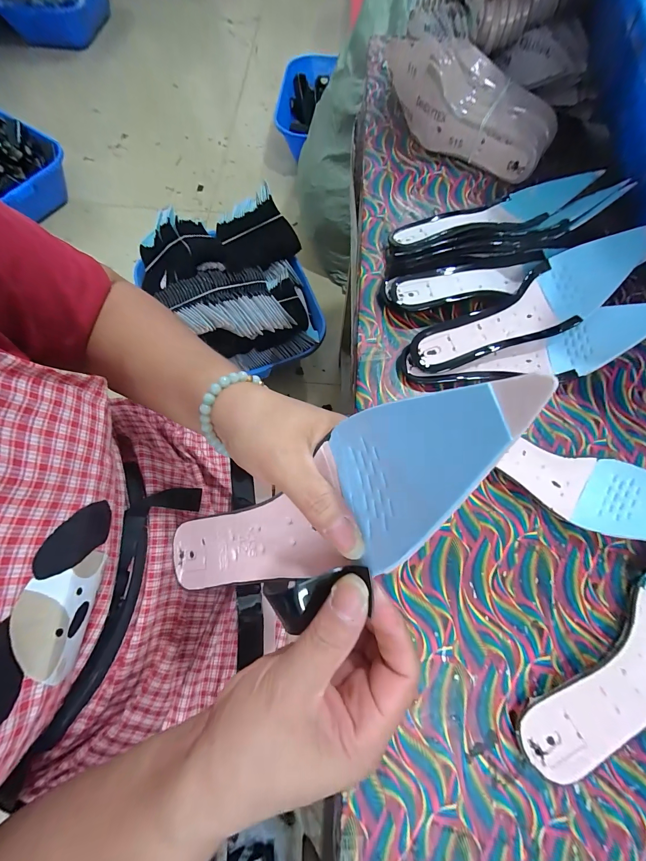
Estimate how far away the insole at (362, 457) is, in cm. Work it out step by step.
Opposite edges: (209, 588), (540, 376)
Real size: about 22.3 cm
Size in the image = sqrt((540 - 209)^2 + (588 - 376)^2) = 393 px
Focal length: about 320 px
Depth = focal length * real size / size in the image = 320 * 22.3 / 393 = 18.2 cm
